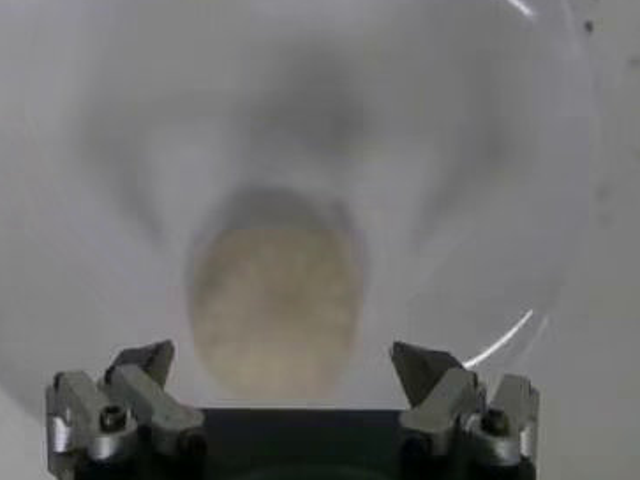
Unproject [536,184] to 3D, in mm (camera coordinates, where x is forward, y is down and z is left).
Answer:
(301, -28, -107)

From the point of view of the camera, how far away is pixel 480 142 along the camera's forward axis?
0.292m

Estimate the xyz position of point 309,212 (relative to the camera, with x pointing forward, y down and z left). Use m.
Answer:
(0.280, -0.013, 0.006)

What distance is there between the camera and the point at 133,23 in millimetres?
255

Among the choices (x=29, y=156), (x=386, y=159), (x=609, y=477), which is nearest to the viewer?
(x=29, y=156)

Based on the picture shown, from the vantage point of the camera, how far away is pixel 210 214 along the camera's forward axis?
0.273 meters

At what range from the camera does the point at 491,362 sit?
0.308 meters

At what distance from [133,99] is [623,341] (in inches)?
11.00

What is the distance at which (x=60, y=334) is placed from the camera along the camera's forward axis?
26.3cm

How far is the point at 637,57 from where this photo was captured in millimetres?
308

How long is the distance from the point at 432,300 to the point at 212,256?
0.367 ft

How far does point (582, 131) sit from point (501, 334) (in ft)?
0.361

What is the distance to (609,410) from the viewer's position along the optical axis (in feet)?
1.067

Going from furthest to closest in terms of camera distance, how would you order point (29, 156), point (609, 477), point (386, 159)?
point (609, 477) → point (386, 159) → point (29, 156)

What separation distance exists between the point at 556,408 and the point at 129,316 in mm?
225

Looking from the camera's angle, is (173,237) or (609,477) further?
(609,477)

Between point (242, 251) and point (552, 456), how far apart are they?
0.198 meters

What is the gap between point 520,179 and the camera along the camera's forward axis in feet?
0.979

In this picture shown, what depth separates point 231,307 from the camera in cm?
27.8

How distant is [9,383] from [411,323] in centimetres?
19.6

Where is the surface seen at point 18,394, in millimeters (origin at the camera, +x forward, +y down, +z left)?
(261, 73, 143)

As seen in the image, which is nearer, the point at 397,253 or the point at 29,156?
the point at 29,156

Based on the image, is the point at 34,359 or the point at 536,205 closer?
the point at 34,359
